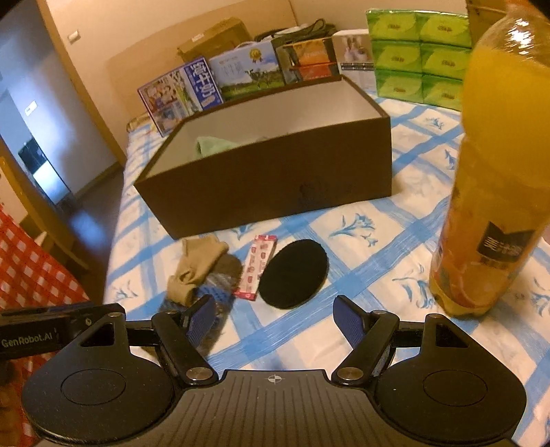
**Question:** The spot at (347, 128) — depth? Roughly is fine.
**Answer:** 26 centimeters

**Question:** Which one is less deep in the scene, the spot at (340, 293) or the spot at (425, 151)?
**Answer:** the spot at (340, 293)

**Question:** Say the depth of the spot at (164, 244). Roughly is fine.
**Answer:** 39 centimeters

**Question:** Give me the depth of the spot at (378, 263). Roughly is fine.
**Answer:** 26 centimeters

**Question:** I want the one farther from the camera, the spot at (113, 184) or the spot at (370, 219).
**Answer:** the spot at (113, 184)

**Question:** What's the length of the vector from the spot at (164, 244) to the spot at (370, 219)? Roughly is fine.
**Answer:** 31 centimeters

